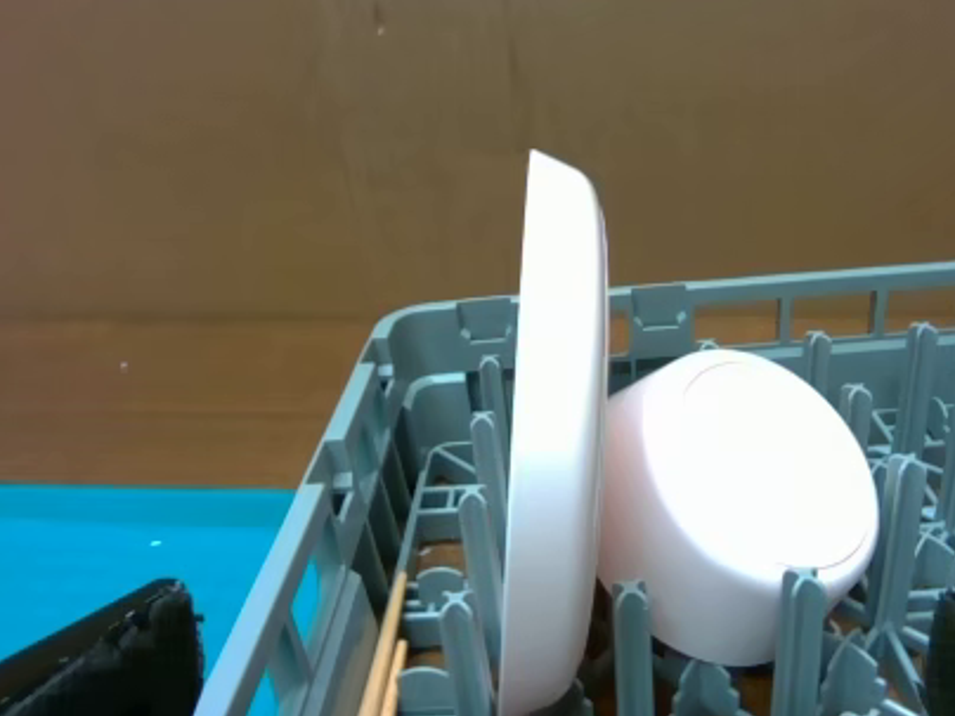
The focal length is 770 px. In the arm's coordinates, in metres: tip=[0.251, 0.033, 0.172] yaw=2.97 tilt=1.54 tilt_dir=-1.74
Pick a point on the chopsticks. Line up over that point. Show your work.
Chopsticks: at (381, 674)
Where the gripper would land: below the image
Offset right in the image ≈ -0.080 m
Offset up in the image ≈ 0.134 m
Image right, in the arm's axes = (cos(yaw), sin(yaw)) = (cos(2.97), sin(2.97)) = (-0.985, 0.171)
Image up, in the arm's axes = (-sin(yaw), cos(yaw)) = (-0.171, -0.985)
Move = offset right · image right + offset up · image up = -0.080 · (-0.985, 0.171) + 0.134 · (-0.171, -0.985) = (0.056, -0.146) m
New position = tip + move = (0.251, 0.033) + (0.056, -0.146) = (0.307, -0.113) m
Distance to move = √(0.056² + (-0.146)²) = 0.156 m
Lined up before the move (within 0.02 m)? 0.156 ≥ 0.02, so no
